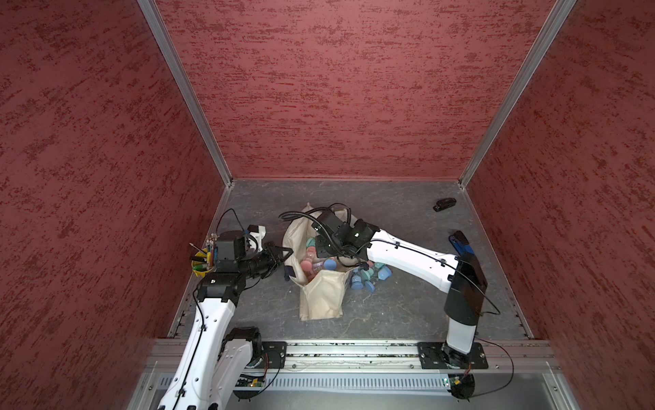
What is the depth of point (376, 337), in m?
0.79
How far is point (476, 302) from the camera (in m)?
0.47
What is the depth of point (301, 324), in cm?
81.5
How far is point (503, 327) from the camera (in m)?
0.81
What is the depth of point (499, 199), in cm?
101.5
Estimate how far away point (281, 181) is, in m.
1.23
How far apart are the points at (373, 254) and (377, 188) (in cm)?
69.7
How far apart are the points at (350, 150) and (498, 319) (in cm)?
84.4
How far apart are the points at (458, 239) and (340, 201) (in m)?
0.52
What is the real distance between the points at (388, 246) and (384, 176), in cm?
76.8
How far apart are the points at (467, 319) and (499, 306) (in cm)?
51.6
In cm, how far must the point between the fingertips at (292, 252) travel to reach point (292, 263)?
3.4
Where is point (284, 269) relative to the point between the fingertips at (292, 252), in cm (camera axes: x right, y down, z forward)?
-1.6, 3.9, -4.9
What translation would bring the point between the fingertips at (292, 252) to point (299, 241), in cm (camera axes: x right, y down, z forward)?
0.8, -2.2, 8.1
